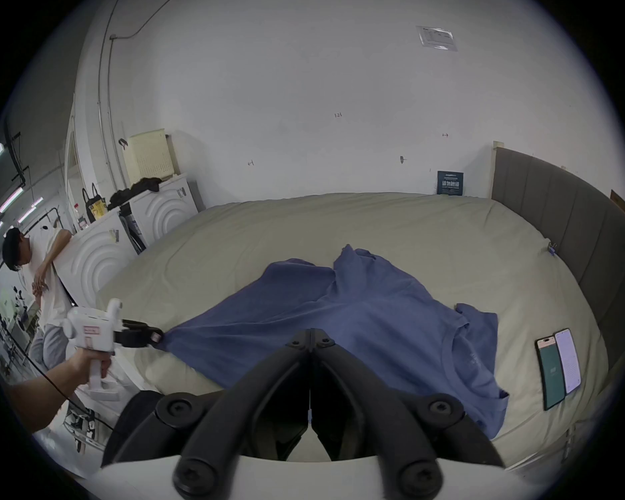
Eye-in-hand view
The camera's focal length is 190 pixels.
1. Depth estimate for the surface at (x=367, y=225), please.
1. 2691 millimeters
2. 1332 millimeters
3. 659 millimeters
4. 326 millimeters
3. 659 millimeters
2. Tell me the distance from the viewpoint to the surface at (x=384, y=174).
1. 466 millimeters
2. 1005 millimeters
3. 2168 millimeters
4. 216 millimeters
2. 1005 millimeters
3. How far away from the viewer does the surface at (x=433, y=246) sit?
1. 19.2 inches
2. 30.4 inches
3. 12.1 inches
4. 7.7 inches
1. 19.2 inches
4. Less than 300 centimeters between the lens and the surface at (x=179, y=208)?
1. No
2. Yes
2. Yes
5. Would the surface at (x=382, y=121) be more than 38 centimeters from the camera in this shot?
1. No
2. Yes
2. Yes
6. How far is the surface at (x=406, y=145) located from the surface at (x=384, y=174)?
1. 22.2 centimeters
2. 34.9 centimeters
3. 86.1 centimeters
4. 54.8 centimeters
1. 22.2 centimeters
